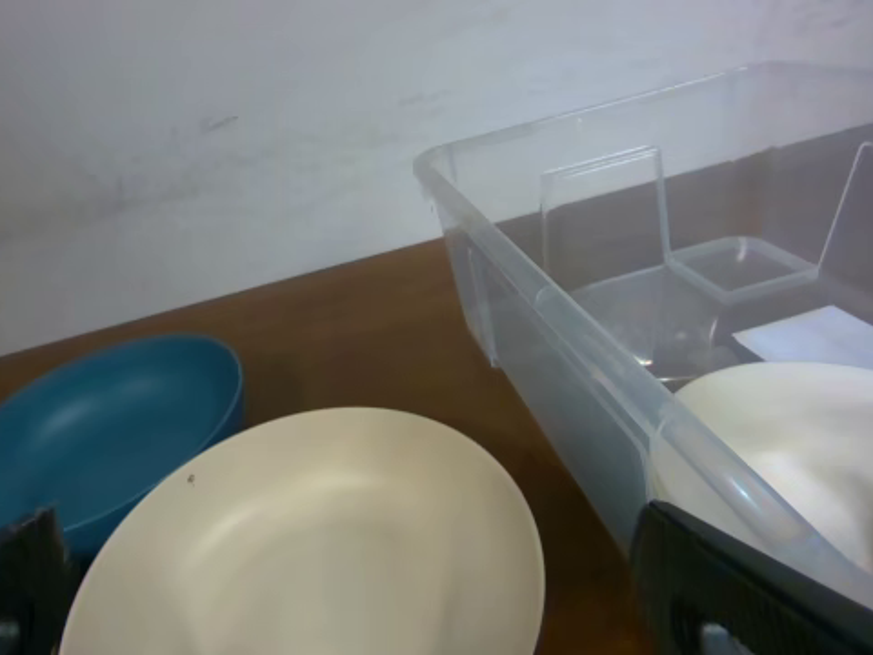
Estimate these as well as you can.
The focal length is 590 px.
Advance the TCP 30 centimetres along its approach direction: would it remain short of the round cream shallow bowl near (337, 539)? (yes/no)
No.
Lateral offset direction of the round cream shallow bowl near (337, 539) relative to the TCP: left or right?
Left.
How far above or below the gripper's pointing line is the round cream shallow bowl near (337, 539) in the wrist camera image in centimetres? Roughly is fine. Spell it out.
Down seventeen centimetres.
